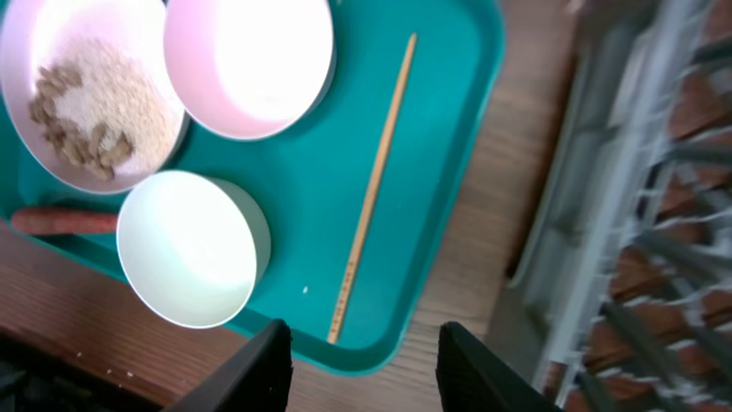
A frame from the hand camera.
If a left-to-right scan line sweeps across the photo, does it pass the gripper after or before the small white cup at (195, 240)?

After.

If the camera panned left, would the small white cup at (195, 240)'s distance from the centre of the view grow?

No.

